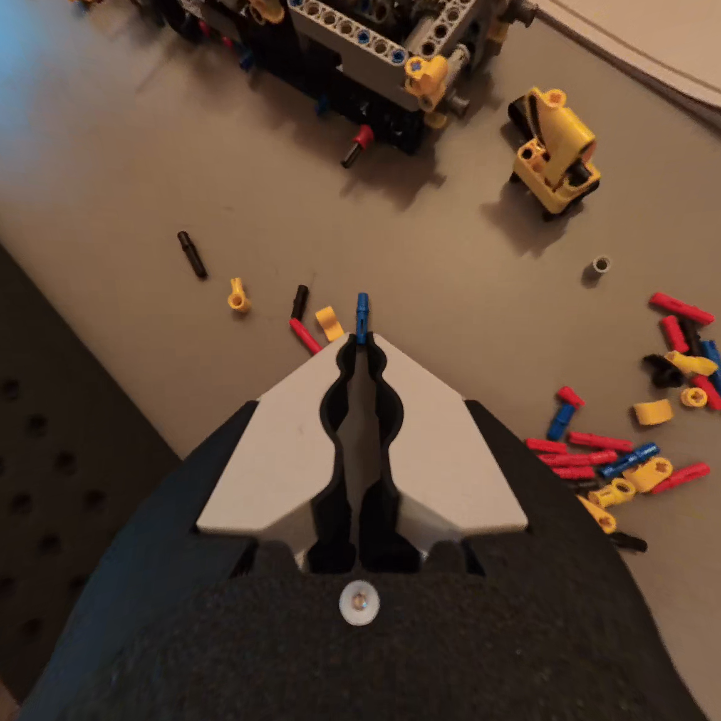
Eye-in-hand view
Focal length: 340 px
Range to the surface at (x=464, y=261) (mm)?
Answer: about 156 millimeters
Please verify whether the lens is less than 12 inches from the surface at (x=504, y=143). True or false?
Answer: true
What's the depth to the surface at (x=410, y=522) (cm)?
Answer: about 6.9 centimeters
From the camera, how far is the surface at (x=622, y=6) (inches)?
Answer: about 6.5 inches
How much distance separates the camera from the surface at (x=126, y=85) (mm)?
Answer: about 190 millimeters
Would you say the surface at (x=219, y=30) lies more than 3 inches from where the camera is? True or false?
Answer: true
